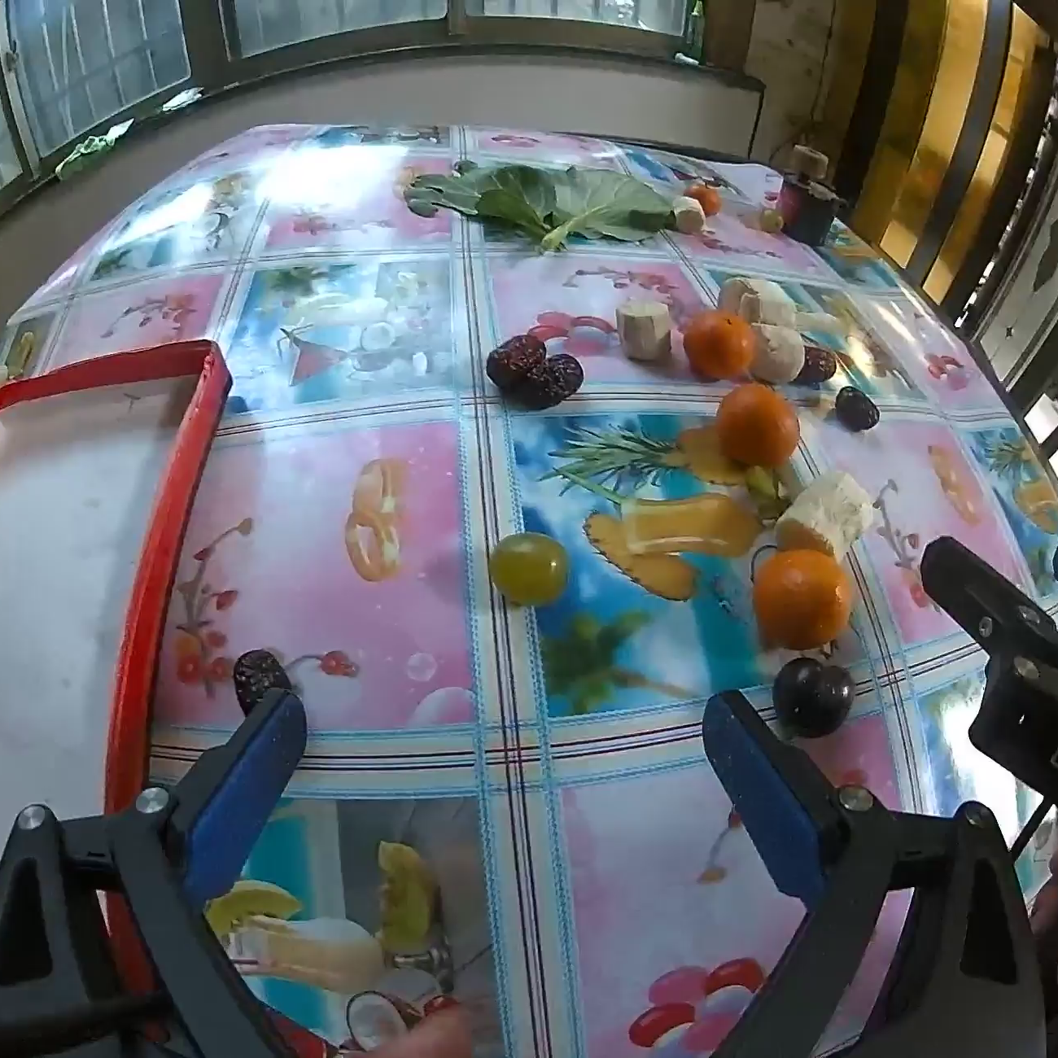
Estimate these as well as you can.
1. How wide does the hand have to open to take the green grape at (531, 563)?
0.9 inches
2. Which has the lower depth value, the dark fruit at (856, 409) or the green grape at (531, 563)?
It's the green grape.
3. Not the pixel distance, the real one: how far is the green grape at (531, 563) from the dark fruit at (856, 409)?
Straight line: 7.5 inches.
